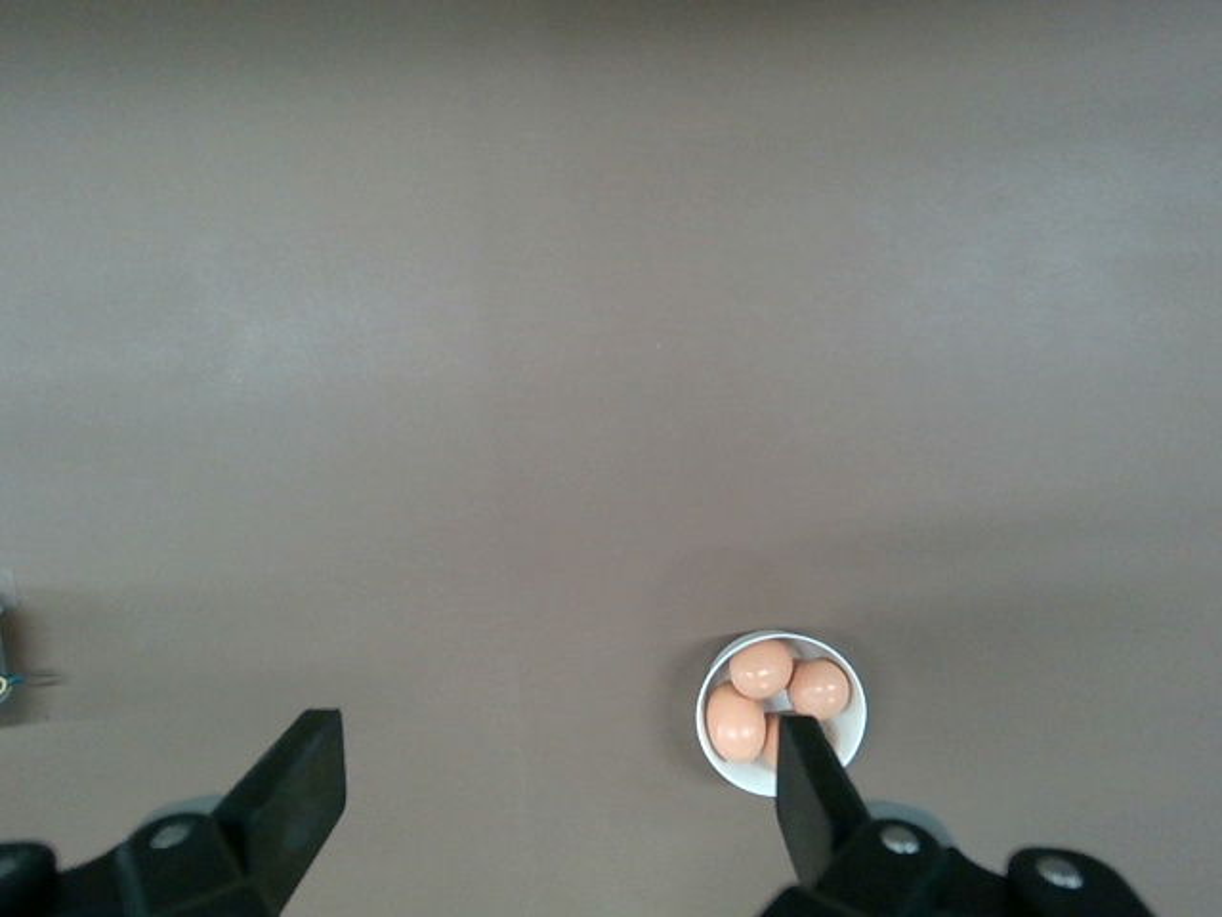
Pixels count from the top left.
Identify the egg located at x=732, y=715 and give its position relative to the camera as x, y, z in inches, using the axes x right, y up, z backward.
Answer: (3.2, -6.9, -20.2)
